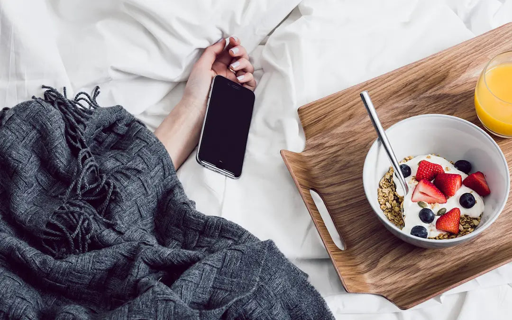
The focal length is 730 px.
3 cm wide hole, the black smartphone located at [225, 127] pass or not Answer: nope
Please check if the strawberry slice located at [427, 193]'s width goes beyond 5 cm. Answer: nope
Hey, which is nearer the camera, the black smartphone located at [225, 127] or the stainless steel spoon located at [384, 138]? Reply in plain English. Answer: Between the black smartphone located at [225, 127] and the stainless steel spoon located at [384, 138], the one that comes first in depth is the stainless steel spoon.
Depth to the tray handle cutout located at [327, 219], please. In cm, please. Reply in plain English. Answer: The tray handle cutout located at [327, 219] is at a depth of 98.3 cm.
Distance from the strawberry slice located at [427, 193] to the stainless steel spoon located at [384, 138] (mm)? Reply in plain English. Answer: A straight line from the stainless steel spoon located at [384, 138] to the strawberry slice located at [427, 193] would be 88 mm long.
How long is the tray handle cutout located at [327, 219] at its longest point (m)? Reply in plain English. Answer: At its longest, the tray handle cutout located at [327, 219] measures roughly 0.091 m.
